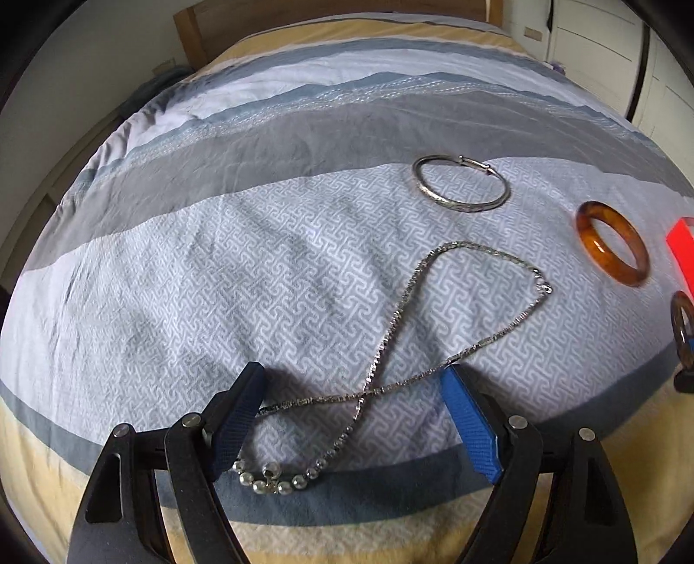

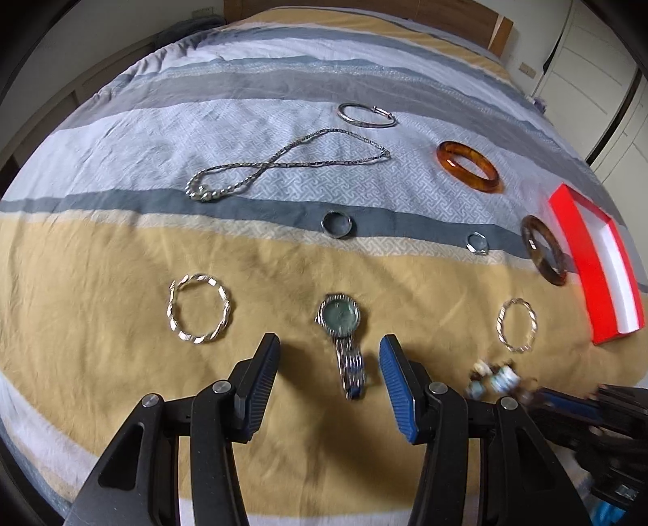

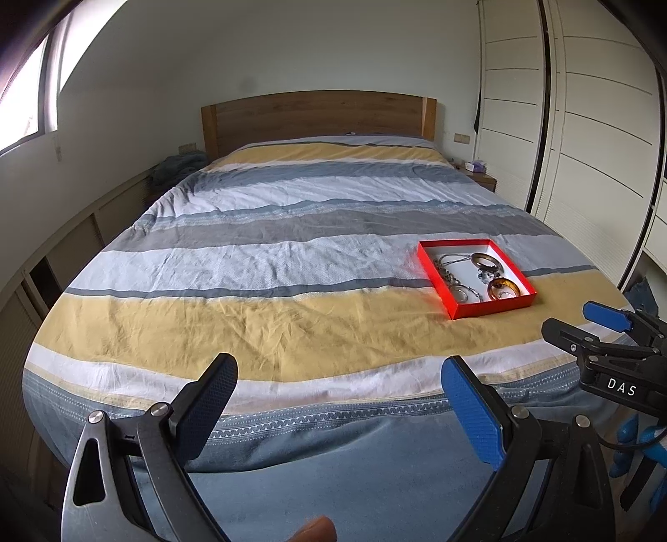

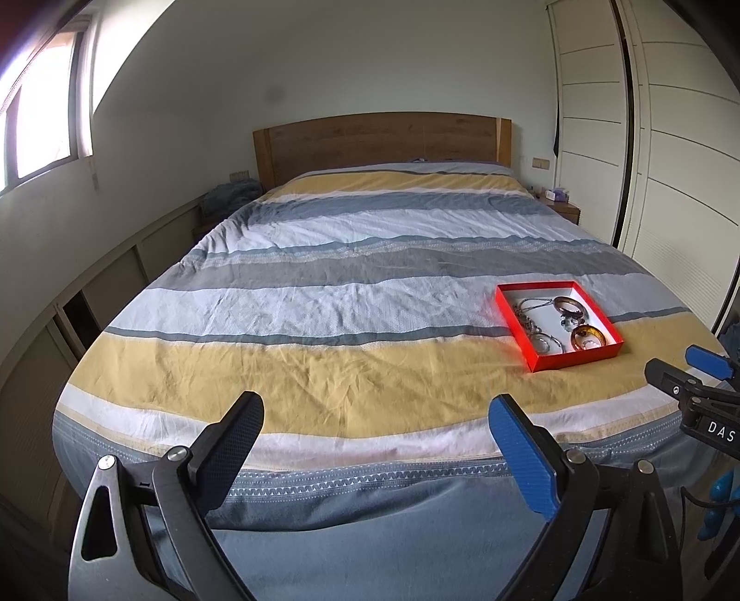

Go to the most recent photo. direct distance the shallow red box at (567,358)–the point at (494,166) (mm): 1702
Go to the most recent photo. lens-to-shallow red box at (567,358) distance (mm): 375
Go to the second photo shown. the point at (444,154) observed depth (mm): 210
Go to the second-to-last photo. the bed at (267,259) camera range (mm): 544
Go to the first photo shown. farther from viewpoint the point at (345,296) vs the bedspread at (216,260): bedspread at (216,260)
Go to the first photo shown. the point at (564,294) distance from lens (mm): 108
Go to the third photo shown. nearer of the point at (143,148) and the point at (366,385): point at (366,385)
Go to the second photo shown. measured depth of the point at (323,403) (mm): 111
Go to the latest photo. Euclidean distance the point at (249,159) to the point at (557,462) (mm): 2289
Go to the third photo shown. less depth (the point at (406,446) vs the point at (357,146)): point at (406,446)
